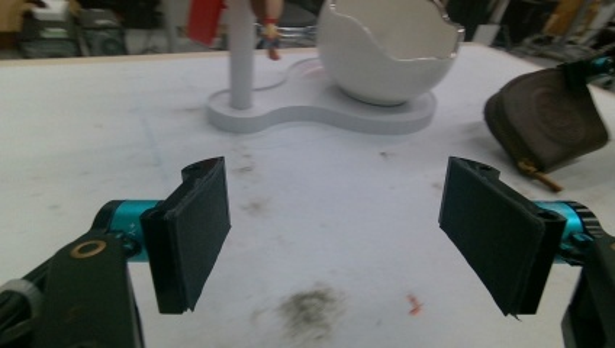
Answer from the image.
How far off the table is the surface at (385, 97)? 3.0 cm
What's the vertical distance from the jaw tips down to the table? 7.1 cm
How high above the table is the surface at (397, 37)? 6.3 cm
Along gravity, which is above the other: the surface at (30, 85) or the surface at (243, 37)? The surface at (243, 37)
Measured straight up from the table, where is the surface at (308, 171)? 0.0 cm
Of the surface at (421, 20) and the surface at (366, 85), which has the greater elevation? The surface at (421, 20)
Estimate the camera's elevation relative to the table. 14.5 cm
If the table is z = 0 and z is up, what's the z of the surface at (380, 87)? 4.1 cm
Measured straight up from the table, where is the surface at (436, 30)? 8.1 cm
